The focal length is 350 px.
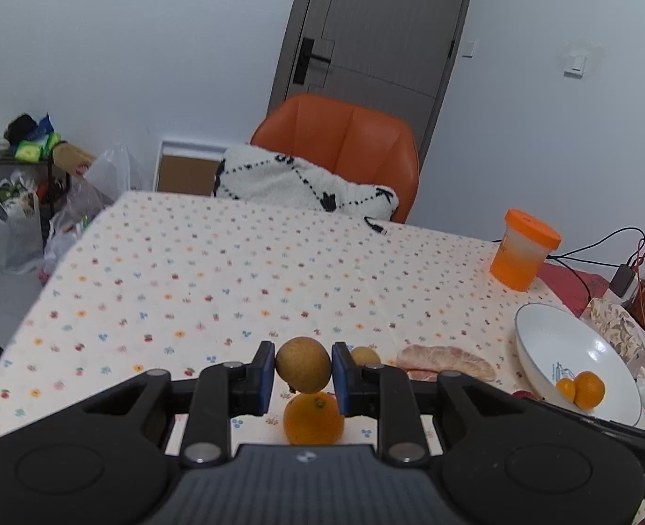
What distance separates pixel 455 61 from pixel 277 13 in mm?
930

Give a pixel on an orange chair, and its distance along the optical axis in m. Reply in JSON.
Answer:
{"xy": [341, 141], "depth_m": 0.949}

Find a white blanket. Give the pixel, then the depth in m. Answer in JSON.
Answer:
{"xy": [303, 184], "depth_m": 0.843}

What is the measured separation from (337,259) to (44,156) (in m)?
1.543

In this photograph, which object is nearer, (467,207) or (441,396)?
(441,396)

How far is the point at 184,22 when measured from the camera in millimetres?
1196

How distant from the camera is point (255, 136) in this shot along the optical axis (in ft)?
2.897

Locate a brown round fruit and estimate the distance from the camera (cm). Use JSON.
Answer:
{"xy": [301, 363], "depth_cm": 13.4}

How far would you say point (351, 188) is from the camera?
2.888 ft

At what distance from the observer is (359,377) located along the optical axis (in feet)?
0.360

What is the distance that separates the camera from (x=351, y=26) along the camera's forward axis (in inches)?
53.48

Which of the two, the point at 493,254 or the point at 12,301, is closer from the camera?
the point at 493,254

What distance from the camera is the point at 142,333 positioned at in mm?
238

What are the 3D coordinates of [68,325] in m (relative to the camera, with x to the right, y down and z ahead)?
(-0.196, 0.049, 0.215)

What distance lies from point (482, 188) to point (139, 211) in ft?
4.409

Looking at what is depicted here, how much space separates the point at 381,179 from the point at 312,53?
0.895 m

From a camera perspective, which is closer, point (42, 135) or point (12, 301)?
point (12, 301)

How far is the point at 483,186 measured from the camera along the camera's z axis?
134.8cm

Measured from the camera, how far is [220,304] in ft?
0.967

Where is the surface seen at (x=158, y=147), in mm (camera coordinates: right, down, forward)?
(-773, -551, 1468)
